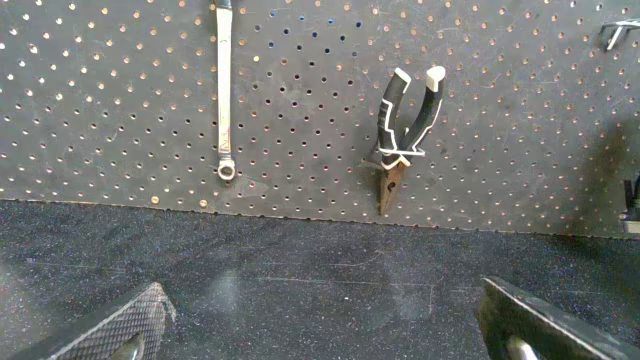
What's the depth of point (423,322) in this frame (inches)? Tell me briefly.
Point (423,322) lies at roughly 10.8 in from the camera.

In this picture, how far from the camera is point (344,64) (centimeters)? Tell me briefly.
Point (344,64) sits 30.4 cm from the camera.

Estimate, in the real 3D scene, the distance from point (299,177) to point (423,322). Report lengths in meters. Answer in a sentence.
A string stretched from point (299,177) to point (423,322) would measure 0.183 m.

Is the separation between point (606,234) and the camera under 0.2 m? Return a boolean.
False

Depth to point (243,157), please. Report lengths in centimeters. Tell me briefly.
Point (243,157) lies at roughly 34.1 cm from the camera.

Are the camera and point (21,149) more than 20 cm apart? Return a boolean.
True

